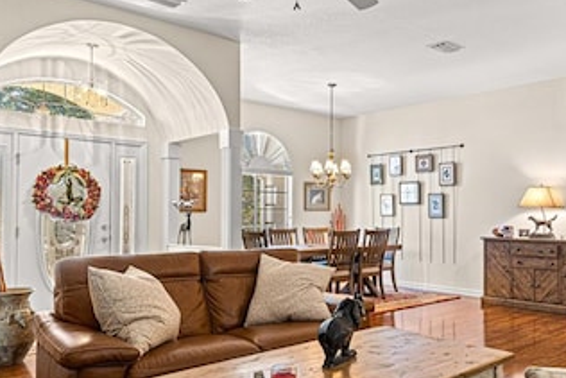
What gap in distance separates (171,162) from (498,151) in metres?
4.31

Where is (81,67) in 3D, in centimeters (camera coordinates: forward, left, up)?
(641, 217, 135)

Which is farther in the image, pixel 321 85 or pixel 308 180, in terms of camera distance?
pixel 308 180

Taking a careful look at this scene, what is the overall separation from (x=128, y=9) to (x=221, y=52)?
923 mm

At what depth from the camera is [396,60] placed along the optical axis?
5779 millimetres

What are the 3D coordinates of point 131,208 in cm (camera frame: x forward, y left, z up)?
(678, 175, -24)

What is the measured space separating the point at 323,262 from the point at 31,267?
3.14 metres

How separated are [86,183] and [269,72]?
2.42 meters

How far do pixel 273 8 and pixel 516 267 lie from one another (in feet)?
13.4

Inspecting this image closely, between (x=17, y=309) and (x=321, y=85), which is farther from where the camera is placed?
(x=321, y=85)

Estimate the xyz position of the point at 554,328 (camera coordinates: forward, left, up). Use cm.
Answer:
(483, -272, -140)

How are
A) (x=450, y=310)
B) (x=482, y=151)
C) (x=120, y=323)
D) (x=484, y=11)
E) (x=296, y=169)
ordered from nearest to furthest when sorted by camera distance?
(x=120, y=323) < (x=484, y=11) < (x=450, y=310) < (x=482, y=151) < (x=296, y=169)

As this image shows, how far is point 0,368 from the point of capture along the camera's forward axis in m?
4.36

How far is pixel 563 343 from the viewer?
4.28 m

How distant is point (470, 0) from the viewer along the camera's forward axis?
4.03 metres

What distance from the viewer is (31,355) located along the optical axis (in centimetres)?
471

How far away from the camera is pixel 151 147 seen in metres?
6.87

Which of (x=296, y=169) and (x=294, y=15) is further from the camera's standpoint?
(x=296, y=169)

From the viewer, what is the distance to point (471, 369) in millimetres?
2274

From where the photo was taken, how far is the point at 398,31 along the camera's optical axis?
192 inches

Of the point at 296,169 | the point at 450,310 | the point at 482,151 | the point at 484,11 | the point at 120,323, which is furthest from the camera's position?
the point at 296,169

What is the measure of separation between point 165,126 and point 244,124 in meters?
1.85

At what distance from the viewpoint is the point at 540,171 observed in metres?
6.34
